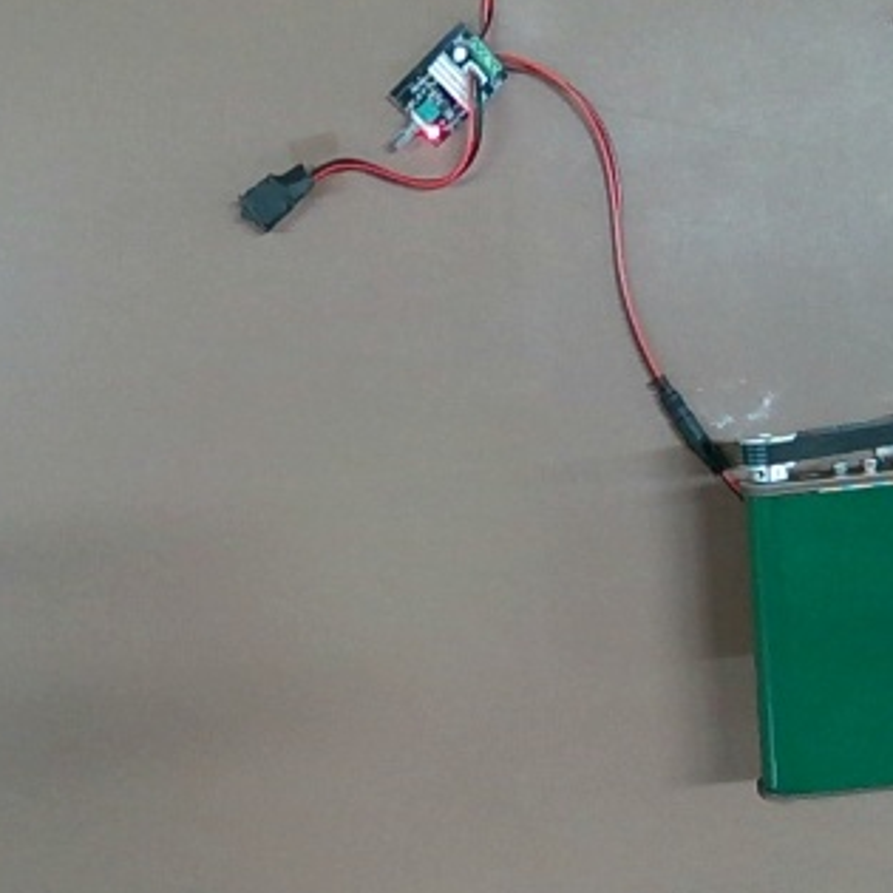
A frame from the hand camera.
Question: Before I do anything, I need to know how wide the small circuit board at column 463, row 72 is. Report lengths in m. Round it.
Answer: 0.04 metres

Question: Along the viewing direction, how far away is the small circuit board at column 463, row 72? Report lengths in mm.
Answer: 534 millimetres

